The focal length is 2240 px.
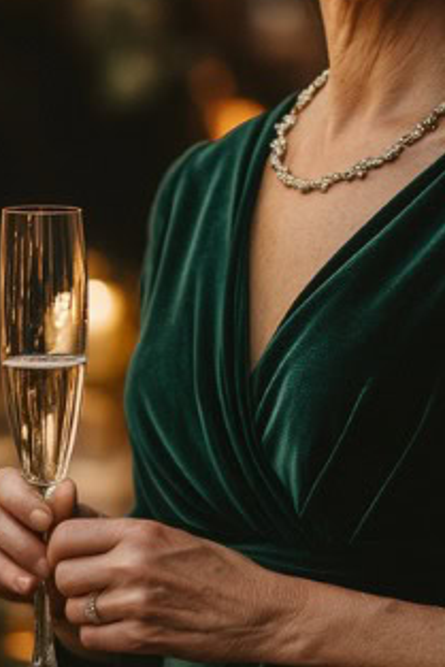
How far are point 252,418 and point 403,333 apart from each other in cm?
12

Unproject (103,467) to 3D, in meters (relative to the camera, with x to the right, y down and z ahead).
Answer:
(-0.20, 0.23, 3.87)

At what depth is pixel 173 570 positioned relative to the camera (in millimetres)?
1299

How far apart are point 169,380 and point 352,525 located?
19cm

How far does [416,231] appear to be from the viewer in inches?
56.2

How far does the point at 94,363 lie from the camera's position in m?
3.87

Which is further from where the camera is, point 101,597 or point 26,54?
point 26,54

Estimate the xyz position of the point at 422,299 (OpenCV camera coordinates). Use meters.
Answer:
(0.13, -0.02, 1.40)

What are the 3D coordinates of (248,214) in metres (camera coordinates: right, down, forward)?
(0.02, -0.08, 1.57)

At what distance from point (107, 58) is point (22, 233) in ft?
16.6

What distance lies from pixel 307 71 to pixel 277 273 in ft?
20.3

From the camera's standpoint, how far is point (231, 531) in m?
1.48

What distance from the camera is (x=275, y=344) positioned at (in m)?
1.46

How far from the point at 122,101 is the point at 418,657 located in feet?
17.0

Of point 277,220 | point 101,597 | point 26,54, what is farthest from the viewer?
point 26,54

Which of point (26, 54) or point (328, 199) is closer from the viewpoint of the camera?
point (328, 199)

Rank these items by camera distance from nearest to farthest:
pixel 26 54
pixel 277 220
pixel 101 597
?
pixel 101 597 → pixel 277 220 → pixel 26 54

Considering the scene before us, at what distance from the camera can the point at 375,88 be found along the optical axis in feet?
4.98

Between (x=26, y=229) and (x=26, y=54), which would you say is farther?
(x=26, y=54)

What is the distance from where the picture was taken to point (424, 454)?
4.58ft

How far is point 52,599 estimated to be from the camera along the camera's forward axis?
4.73 feet

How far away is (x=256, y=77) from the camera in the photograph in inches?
294

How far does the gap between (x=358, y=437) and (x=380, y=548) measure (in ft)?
0.25
